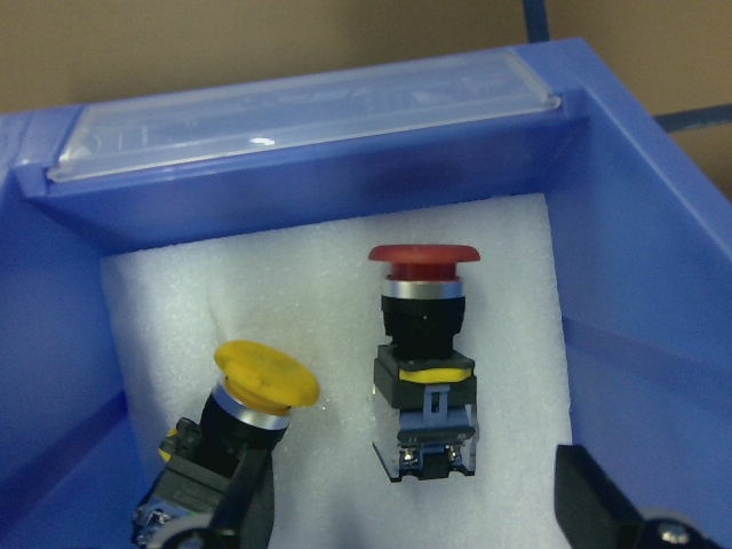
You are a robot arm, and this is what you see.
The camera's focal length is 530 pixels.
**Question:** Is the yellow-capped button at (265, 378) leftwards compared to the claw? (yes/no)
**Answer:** Yes

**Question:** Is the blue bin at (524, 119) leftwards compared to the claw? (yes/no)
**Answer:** No

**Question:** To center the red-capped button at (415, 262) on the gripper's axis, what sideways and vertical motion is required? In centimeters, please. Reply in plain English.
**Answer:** In the tool frame, pointing the fingers straight at the red-capped button at (415, 262) calls for a shift of 0.3 cm to the right and 6.1 cm up.

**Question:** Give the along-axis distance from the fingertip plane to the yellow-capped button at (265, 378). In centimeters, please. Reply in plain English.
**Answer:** Along the gripper's pointing direction, the yellow-capped button at (265, 378) lies ahead of the fingertips by 1.5 cm.

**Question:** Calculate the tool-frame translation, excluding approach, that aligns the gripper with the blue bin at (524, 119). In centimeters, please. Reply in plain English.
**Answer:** The alignment correction needed for the blue bin at (524, 119) in the gripper frame is 3.6 cm to the right and 10.6 cm up.

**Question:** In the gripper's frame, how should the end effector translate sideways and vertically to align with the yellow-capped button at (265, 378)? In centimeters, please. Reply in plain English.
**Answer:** To line the gripper up with the yellow-capped button at (265, 378) in its own frame, it should move 4.6 cm to the left and 2.3 cm up.

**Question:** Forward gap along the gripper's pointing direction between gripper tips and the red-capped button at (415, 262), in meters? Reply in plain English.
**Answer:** Along where the gripper points, the separation between its tips and the red-capped button at (415, 262) is 0.018 m.

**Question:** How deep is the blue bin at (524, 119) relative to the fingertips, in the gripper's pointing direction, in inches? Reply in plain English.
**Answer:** Measured along the approach axis, the fingertips are short of the blue bin at (524, 119) by 0.7 in.

